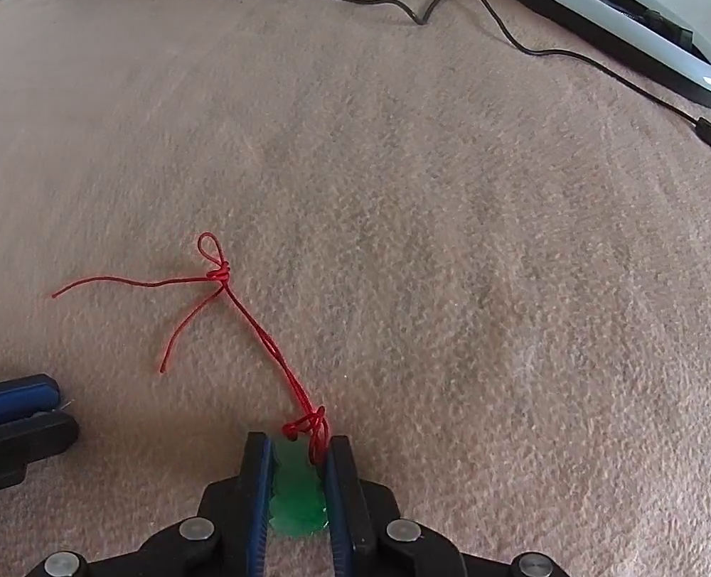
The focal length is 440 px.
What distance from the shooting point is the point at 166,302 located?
141 mm

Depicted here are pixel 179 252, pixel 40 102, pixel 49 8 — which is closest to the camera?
pixel 179 252

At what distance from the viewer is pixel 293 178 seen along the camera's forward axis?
0.17 m

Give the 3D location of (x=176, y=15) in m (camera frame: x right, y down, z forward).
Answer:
(-0.119, -0.202, 0.252)

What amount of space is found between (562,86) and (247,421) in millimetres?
246

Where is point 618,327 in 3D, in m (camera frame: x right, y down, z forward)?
(0.101, 0.012, 0.145)

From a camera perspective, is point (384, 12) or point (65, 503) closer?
point (65, 503)

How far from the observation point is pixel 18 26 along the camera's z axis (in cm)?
28.2

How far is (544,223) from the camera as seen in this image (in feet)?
0.54

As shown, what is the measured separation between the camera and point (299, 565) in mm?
104

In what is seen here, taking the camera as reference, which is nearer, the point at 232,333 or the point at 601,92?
the point at 232,333

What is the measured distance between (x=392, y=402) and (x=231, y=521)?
6.4 cm

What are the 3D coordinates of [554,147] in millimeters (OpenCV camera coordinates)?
(98, -69, 190)

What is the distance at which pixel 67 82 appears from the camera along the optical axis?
0.22m

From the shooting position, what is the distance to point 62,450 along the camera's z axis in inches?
4.36

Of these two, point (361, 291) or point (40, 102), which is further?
point (40, 102)

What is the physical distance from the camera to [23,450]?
0.314ft

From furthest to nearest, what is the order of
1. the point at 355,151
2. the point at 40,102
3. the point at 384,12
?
the point at 384,12, the point at 40,102, the point at 355,151

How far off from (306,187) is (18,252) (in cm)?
13.1

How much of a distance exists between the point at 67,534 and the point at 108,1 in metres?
0.41

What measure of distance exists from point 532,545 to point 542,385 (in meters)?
0.05

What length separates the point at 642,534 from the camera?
10.8 centimetres

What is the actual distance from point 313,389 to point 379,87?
6.06 inches
